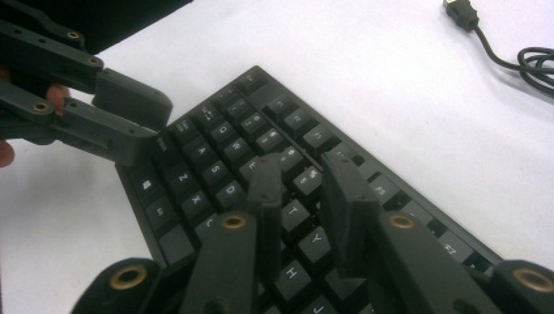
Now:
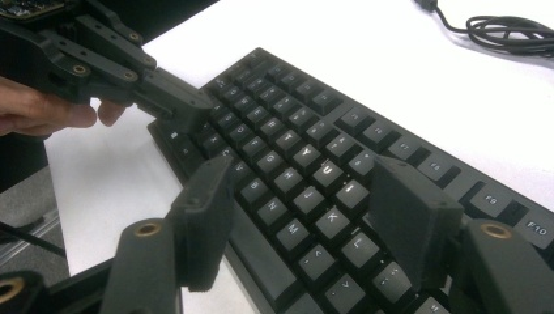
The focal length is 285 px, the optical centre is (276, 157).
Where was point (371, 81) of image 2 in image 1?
[395, 124]
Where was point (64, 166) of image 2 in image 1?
[13, 204]
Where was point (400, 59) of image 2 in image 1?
[431, 96]
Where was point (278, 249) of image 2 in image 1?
out of view
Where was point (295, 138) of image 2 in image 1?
[302, 214]
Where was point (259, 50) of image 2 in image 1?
[257, 70]
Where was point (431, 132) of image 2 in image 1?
[474, 210]
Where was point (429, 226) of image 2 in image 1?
on the gripper
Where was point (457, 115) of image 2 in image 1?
[508, 188]
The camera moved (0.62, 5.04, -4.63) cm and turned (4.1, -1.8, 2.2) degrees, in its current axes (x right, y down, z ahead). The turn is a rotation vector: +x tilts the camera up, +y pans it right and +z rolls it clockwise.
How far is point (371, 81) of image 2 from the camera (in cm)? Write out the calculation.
In image 1: (395, 124)
Lens distortion: small
With the camera's turn undone = (395, 124) rotated by (-4.1, 1.8, -2.2) degrees = (404, 139)
Shift in y = 139 - 81 = 58 px
Pixels from centre = 139 - 157 = -18 px
Depth = (focal length * move down - pixels from centre * move ahead) / shift = (285 * 5.04 - (-18) * (-4.63)) / 58 = (1436.4 - 83.34) / 58 = 1353.06 / 58 = 23.3 cm
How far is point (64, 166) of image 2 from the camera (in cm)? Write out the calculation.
In image 1: (13, 204)
Lens distortion: small
With the camera's turn undone = (13, 204) rotated by (-4.1, 1.8, -2.2) degrees = (28, 233)
Shift in y = 233 - 166 = 67 px
Pixels from centre = 233 - 157 = 76 px
Depth = (focal length * move down - pixels from centre * move ahead) / shift = (285 * 5.04 - 76 * (-4.63)) / 67 = (1436.4 - (-351.88)) / 67 = 1788.28 / 67 = 26.7 cm
